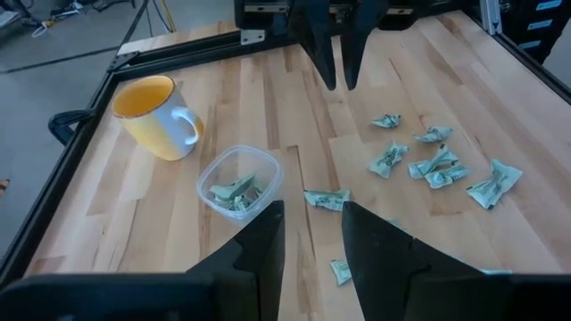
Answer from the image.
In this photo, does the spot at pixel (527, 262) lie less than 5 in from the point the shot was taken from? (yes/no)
no
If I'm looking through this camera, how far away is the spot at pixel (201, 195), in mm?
around 312 mm
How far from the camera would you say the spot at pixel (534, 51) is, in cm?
around 63.3 cm
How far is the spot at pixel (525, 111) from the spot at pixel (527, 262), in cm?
around 21.7 cm
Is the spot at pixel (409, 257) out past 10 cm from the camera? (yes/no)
no
